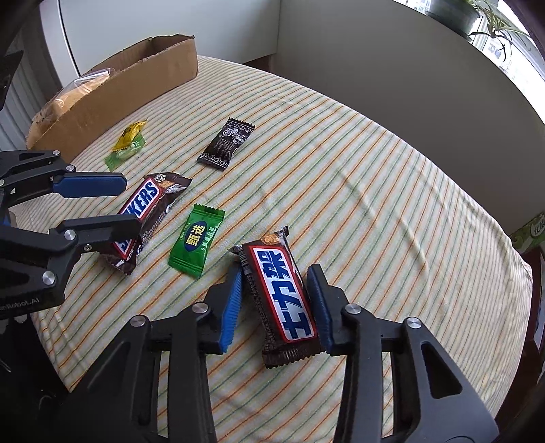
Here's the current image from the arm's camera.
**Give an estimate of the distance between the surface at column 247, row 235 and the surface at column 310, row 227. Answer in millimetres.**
43

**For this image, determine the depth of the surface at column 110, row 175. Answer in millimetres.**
113

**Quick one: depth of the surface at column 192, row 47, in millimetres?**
192

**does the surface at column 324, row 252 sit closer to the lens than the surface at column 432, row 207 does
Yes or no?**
yes

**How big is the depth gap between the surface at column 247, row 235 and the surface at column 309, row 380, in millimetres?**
42

